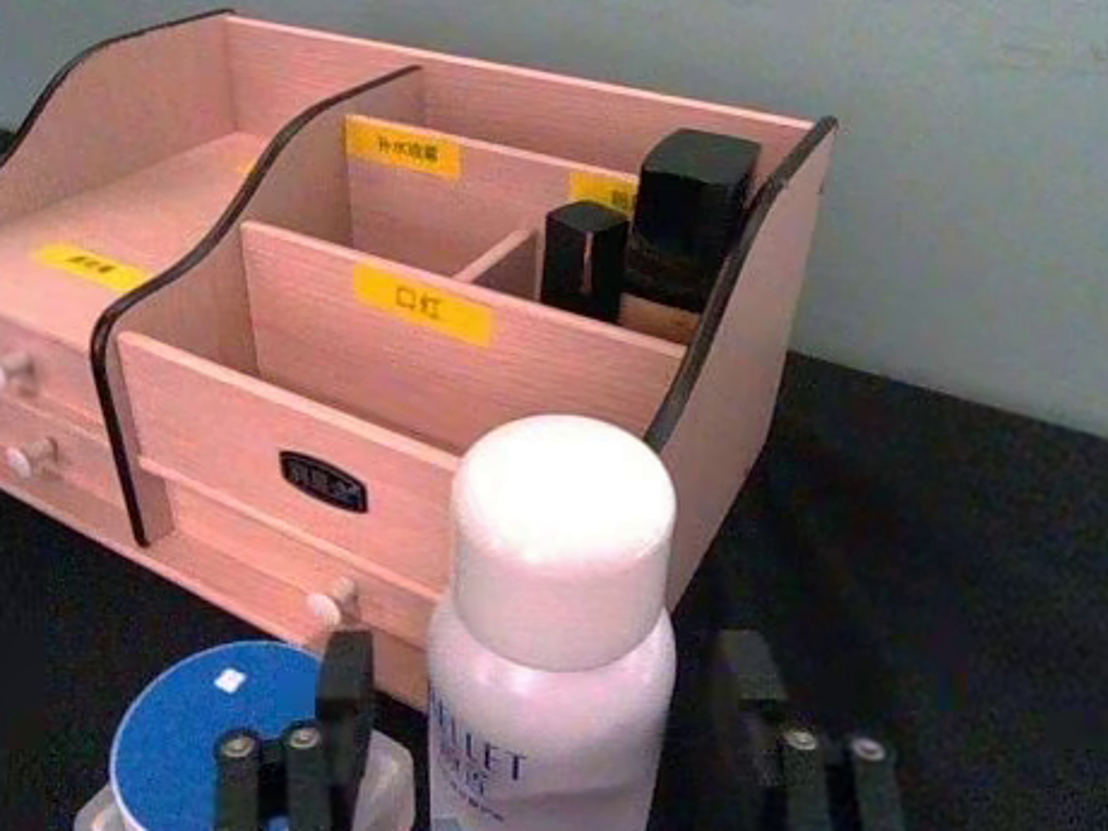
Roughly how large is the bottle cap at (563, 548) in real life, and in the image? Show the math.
True size ≈ 4.1 cm
Endpoints: (563, 416), (563, 668)
Apparent size = 668 - 416 = 252 px
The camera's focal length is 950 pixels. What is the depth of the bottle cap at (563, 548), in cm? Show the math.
Depth = focal length · true size / apparent size = 950 · 4.1 / 252 = 15.5 cm
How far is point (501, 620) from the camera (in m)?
0.154
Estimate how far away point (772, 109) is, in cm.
41.9
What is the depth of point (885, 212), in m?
0.414
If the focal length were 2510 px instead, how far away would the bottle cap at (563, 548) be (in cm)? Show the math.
Depth = focal length · true size / apparent size = 2510 · 4.1 / 252 = 40.8 cm
